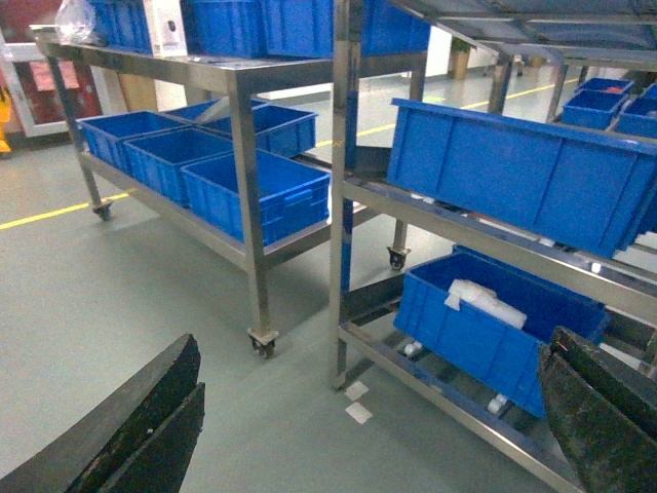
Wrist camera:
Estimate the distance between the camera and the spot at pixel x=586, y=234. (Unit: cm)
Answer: Around 64.8 centimeters.
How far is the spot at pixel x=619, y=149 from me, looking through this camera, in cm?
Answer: Around 59.4 centimeters.
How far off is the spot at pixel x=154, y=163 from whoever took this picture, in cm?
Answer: Around 153.2 centimeters.
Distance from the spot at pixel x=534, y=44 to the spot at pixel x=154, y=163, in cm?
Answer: Around 128.3 centimeters.
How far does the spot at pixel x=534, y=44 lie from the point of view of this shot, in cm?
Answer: Around 99.9 centimeters.
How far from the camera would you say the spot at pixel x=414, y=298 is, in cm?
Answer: Around 106.1 centimeters.
